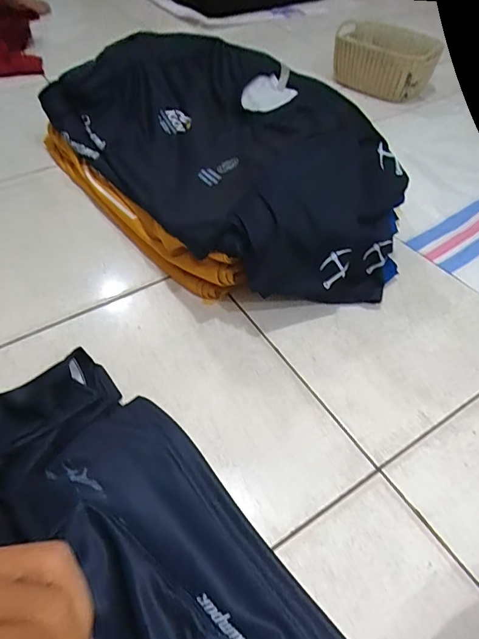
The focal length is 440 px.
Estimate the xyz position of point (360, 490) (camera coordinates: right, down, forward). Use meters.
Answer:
(0.131, 0.185, 0.476)

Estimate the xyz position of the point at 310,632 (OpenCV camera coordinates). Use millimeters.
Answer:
(49, 218, 305)

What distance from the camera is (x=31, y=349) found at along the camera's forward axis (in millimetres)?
574

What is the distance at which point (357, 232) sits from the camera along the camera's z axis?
1.910 feet

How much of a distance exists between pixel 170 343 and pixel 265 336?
0.13 m

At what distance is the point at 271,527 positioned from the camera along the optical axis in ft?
1.49

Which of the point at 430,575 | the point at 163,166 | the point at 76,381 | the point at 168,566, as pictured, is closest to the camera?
the point at 168,566

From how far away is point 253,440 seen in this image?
51.0cm

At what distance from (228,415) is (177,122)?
0.48 metres

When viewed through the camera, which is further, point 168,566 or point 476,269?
point 476,269

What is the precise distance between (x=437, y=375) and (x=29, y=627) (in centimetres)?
51.9

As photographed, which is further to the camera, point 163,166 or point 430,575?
point 163,166

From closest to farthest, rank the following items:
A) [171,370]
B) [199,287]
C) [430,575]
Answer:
[430,575], [171,370], [199,287]

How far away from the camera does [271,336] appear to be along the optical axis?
60.3 cm

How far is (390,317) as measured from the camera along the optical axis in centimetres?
61.7

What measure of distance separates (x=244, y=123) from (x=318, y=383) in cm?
40.1

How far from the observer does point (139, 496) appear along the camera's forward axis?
0.34 metres

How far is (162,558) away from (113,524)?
0.141ft

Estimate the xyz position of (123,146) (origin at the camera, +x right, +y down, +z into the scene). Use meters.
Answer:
(-0.185, -0.275, 0.696)

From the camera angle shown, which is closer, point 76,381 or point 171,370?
point 76,381

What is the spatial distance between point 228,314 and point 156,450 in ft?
0.94

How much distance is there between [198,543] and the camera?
0.33 meters

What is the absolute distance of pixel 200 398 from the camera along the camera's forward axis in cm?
53.8
